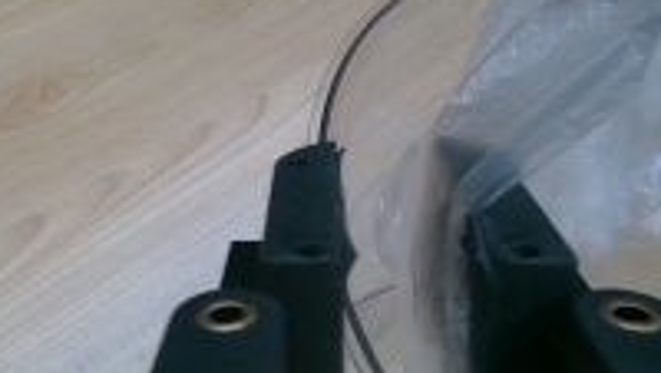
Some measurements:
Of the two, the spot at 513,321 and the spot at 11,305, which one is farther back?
the spot at 11,305

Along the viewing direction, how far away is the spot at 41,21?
about 35.2 centimeters

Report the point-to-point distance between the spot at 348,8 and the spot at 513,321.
about 33.9 centimeters

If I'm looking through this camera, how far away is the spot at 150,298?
about 27.7 centimeters

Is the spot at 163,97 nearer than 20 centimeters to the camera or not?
no

